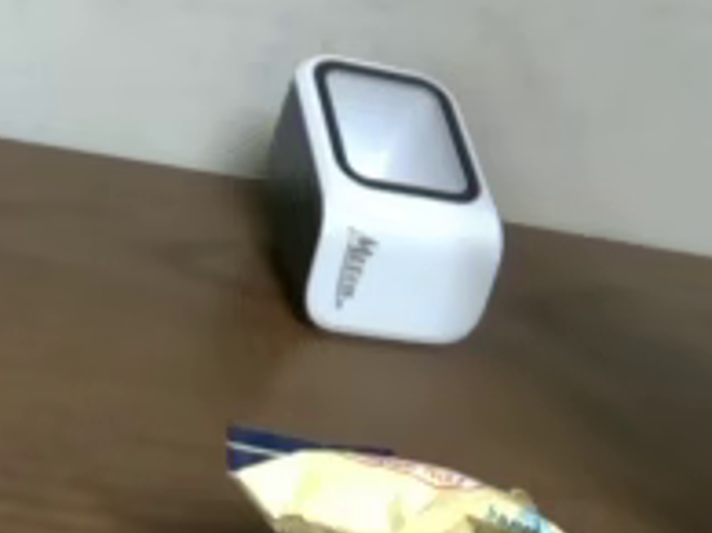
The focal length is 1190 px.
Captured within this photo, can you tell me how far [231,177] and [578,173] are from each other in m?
0.201

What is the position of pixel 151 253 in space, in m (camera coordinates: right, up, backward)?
(-0.094, 0.006, -0.533)

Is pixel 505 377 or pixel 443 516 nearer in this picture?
pixel 443 516

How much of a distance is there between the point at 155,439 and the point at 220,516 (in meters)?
0.042

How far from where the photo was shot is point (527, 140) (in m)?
0.679

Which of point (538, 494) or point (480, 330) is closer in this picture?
point (538, 494)

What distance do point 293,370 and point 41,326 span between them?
104mm

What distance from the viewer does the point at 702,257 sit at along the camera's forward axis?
2.513ft

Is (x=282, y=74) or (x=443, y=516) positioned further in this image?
(x=282, y=74)

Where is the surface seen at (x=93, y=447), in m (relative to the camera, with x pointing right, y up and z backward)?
(-0.090, -0.062, -0.396)

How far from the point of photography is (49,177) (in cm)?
56.4

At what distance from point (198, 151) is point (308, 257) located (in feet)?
0.440

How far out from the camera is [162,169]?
24.24 inches

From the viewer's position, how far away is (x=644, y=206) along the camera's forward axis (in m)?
0.726

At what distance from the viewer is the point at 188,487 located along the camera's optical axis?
1.302 ft

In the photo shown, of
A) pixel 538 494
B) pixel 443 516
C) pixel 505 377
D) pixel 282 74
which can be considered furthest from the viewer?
pixel 282 74

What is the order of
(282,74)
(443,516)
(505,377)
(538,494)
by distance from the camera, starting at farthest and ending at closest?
(282,74) > (505,377) > (538,494) > (443,516)

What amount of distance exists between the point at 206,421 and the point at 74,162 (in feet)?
0.687

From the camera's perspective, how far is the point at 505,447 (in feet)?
1.616

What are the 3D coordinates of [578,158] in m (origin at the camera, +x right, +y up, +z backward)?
(0.121, 0.058, -0.695)

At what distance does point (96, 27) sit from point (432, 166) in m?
0.177

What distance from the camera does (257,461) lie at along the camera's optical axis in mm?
311

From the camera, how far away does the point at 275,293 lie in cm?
54.1
